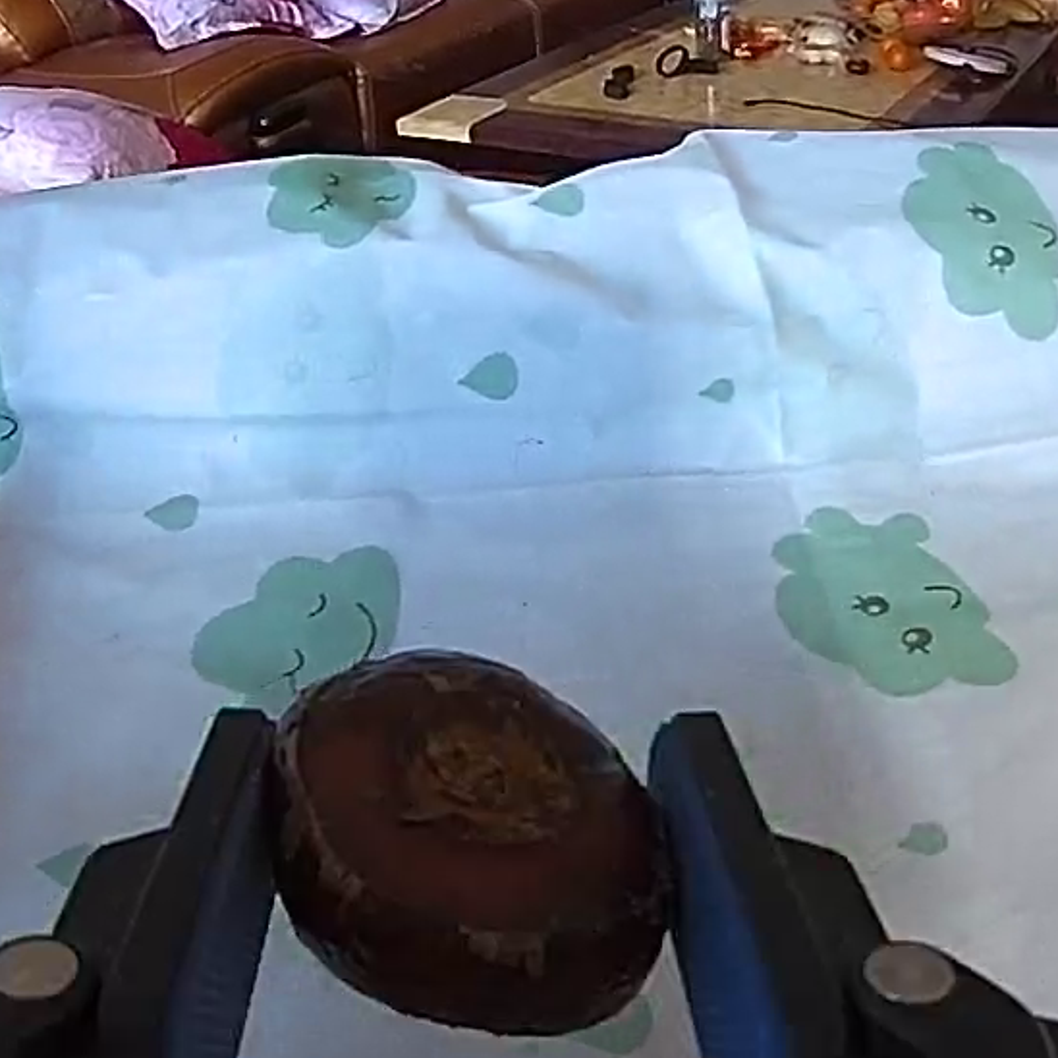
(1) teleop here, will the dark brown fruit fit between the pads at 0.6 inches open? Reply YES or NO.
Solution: NO.
